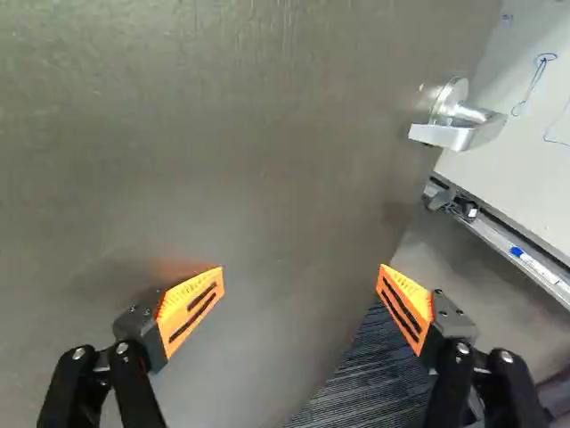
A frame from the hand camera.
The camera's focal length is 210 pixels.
The image puts the point at column 403, row 283 at a depth of 14.8cm.
Measured from the camera, the closer of the point at column 490, row 405 and the point at column 394, row 349 is the point at column 490, row 405.
The point at column 454, row 267 appears at a camera distance of 90.5cm.
Depth-wise, of the point at column 492, row 237 and the point at column 380, row 335, the nearer is the point at column 492, row 237.
